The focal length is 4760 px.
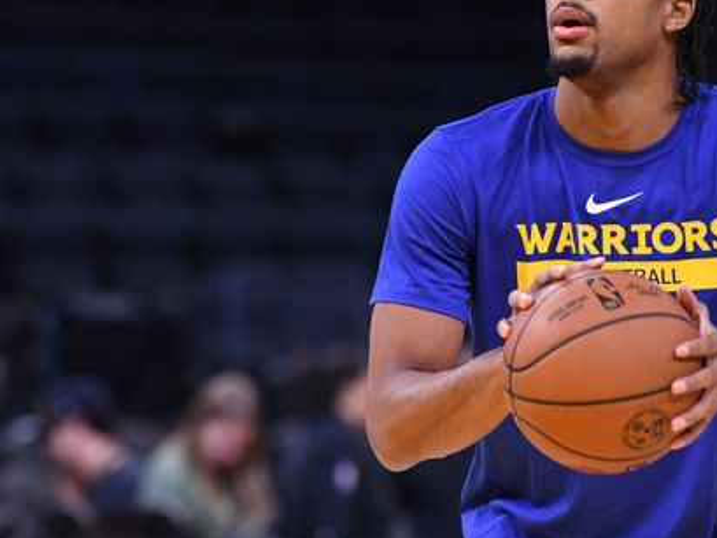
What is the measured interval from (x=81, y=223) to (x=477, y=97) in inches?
176

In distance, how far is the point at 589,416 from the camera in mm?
6308

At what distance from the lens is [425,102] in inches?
1317

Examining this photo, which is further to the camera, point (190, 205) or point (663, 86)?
point (190, 205)

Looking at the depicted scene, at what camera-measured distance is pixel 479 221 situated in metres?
7.20

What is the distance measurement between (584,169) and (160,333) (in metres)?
19.2

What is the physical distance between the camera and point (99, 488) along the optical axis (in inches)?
775

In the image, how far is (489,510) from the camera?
7317mm

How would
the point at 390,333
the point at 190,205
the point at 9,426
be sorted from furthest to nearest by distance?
1. the point at 190,205
2. the point at 9,426
3. the point at 390,333

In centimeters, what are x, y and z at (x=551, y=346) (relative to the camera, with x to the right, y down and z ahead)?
(26, 10, 631)

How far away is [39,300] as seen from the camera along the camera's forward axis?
27706 millimetres

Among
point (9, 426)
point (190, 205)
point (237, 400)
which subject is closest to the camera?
point (237, 400)

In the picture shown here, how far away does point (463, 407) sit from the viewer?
662 cm

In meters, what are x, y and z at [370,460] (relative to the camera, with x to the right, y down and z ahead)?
(0.05, 0.73, 18.22)

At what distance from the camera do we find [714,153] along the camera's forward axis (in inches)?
283

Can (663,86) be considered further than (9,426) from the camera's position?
No

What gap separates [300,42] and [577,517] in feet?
95.6

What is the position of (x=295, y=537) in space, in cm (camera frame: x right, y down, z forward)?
(-24, 103, 1822)

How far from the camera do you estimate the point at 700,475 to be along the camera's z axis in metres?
7.02

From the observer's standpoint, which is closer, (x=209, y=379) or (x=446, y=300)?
(x=446, y=300)

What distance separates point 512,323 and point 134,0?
29726 mm

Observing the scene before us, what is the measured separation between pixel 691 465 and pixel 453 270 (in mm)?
467

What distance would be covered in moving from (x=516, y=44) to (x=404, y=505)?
17.6 m
